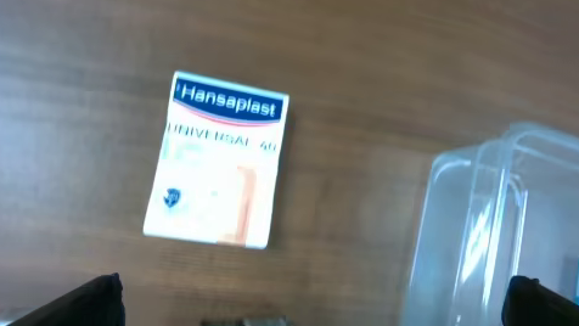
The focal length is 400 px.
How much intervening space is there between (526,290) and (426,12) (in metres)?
0.328

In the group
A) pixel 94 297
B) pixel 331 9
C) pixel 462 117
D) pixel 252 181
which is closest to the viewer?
pixel 94 297

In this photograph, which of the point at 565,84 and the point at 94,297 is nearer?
the point at 94,297

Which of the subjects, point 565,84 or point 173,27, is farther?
point 565,84

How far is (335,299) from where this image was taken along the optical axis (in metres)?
0.319

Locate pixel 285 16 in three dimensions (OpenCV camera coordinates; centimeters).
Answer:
(-0.3, -12.0, 32.2)

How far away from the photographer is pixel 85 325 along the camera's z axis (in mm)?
84

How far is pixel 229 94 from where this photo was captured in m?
0.270

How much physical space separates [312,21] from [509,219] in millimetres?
260

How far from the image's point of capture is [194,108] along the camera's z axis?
10.38 inches

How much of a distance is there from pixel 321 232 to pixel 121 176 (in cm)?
15.5

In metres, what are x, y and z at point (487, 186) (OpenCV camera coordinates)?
(0.161, 0.019, 0.311)

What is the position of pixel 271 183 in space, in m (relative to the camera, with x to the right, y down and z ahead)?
(-0.012, 0.014, 0.273)

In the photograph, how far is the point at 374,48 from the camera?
1.116 ft

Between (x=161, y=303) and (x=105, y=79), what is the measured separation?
164 millimetres

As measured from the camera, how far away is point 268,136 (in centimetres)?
27.4

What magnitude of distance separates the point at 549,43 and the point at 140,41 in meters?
0.393

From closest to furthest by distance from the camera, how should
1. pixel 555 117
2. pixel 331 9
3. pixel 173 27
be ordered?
pixel 173 27 < pixel 331 9 < pixel 555 117

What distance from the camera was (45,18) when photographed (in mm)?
281

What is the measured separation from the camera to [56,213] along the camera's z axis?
0.276m

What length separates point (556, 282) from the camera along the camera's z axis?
0.374m

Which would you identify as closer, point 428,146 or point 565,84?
point 428,146

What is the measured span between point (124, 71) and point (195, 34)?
5.8cm
